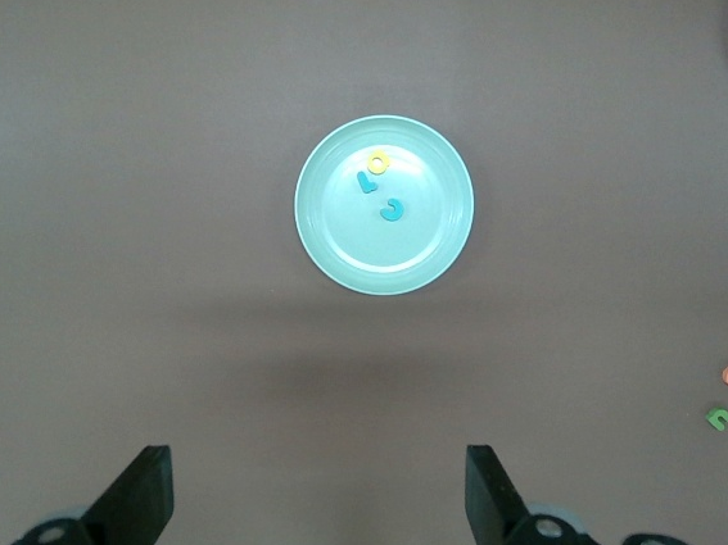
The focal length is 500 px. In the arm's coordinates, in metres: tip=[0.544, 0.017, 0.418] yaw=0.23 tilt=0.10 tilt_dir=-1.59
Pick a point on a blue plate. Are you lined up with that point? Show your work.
Blue plate: at (383, 201)
Going straight down, the gripper lands at: (351, 258)
Offset right in the picture ≈ 0.038 m
Offset up in the picture ≈ 0.063 m
Picture right, in the arm's axes = (cos(yaw), sin(yaw)) = (cos(0.23), sin(0.23)) = (0.974, 0.228)
Picture up, in the arm's axes = (-sin(yaw), cos(yaw)) = (-0.228, 0.974)
Move = offset right × picture right + offset up × picture up = 0.038 × (0.974, 0.228) + 0.063 × (-0.228, 0.974) = (0.023, 0.070) m
Goal = tip + move = (0.544, 0.017) + (0.023, 0.070) = (0.567, 0.087) m
Length of the move = √(0.023² + 0.070²) = 0.074 m
Lined up (within 0.02 m)? 0.074 ≥ 0.02, so no
